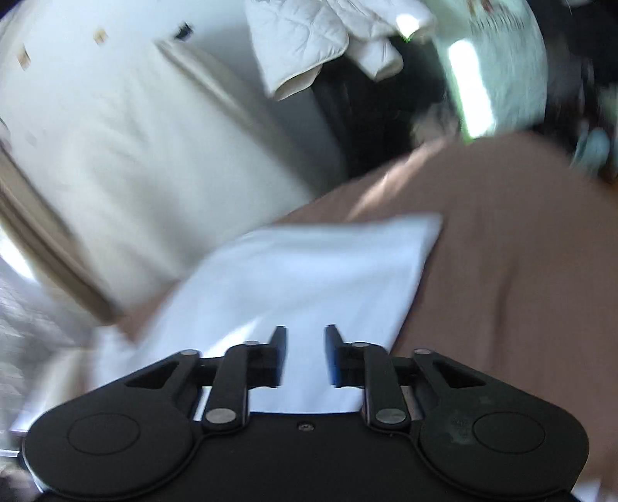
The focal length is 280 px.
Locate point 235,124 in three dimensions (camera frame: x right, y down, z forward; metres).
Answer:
(-0.162, -0.333, 0.595)

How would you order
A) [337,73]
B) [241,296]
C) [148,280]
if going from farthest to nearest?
[148,280], [337,73], [241,296]

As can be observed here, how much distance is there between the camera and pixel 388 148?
2.274ft

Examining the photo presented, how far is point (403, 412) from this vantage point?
5.7cm

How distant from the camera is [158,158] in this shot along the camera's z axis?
65.0cm

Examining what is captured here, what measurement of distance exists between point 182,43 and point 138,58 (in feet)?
0.417

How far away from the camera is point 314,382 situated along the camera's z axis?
206 millimetres

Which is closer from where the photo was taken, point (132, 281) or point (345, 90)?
point (345, 90)

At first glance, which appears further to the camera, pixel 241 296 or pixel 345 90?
pixel 345 90

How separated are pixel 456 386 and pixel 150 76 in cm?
83.5

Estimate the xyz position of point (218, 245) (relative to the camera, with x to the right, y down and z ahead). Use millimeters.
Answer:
(-232, -63, 750)

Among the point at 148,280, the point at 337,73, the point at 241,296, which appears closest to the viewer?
the point at 241,296

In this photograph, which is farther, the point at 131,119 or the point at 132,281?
the point at 132,281

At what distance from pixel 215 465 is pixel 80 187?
950 millimetres

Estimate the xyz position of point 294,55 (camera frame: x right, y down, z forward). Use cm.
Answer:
(-2.2, -43.3, 46.9)

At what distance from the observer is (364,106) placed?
0.624m

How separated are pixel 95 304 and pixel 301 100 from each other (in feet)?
4.118

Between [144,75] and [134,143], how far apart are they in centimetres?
19.0

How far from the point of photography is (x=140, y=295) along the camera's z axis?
0.896 metres

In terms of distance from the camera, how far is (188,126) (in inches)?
23.76

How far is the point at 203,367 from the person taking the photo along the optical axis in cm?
8.5

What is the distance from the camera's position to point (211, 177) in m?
0.661

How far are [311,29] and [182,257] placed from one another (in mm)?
641
